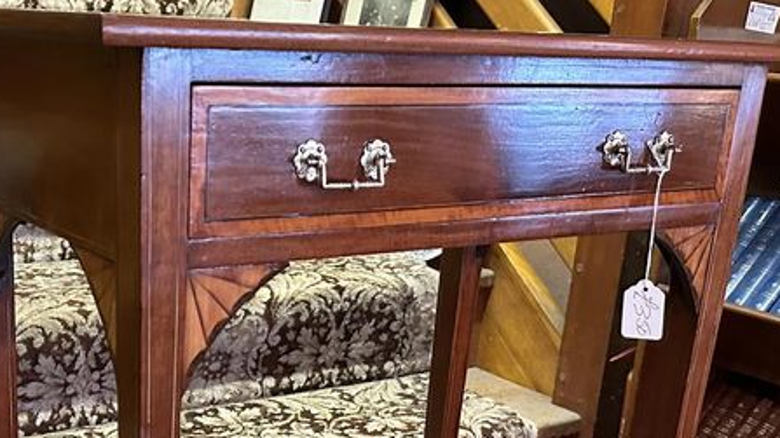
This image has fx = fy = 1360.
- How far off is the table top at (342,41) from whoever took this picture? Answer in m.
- Approx. 1.11 m.
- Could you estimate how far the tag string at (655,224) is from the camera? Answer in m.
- Approx. 1.37 m.
